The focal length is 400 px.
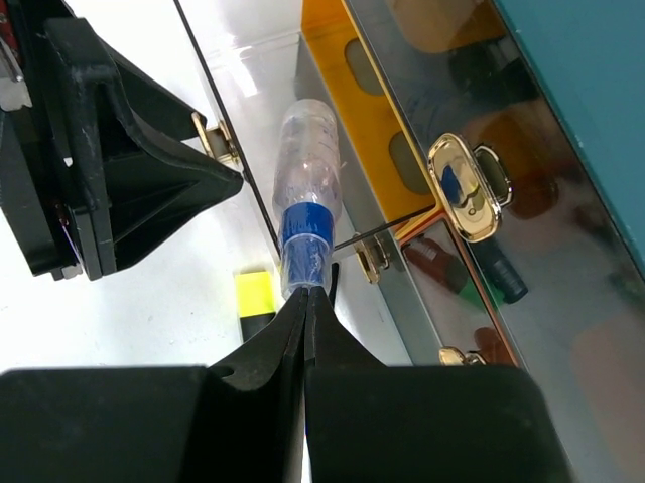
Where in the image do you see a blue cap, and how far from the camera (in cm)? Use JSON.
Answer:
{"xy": [305, 236], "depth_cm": 16.1}

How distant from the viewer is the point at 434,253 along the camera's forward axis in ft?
0.673

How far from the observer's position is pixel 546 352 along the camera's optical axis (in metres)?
0.153

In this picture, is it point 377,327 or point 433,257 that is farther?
point 377,327

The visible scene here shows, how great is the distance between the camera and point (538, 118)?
0.380 feet

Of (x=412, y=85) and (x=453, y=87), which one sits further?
(x=412, y=85)

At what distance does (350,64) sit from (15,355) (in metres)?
0.314

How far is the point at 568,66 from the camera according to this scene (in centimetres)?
10.9

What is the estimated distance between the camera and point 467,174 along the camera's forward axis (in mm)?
136

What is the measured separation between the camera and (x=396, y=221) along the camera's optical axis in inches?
9.73

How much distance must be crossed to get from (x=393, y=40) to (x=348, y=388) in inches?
6.90

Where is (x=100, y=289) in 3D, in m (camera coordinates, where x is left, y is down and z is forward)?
(0.171, 0.034, 0.301)

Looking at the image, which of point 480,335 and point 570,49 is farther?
point 480,335

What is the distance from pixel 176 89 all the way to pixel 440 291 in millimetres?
280

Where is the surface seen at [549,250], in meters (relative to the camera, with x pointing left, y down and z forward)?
(-0.075, 0.002, 0.131)

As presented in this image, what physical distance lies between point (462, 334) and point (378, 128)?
13.9 cm

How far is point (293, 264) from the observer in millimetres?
156

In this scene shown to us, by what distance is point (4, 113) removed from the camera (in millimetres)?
99
